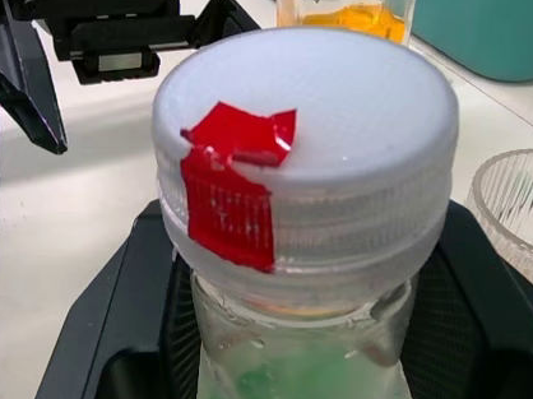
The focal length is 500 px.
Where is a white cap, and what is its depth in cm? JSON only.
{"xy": [344, 96], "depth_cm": 6.1}
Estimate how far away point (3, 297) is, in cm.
27.1
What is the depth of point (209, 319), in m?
0.07
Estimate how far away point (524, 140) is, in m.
0.37
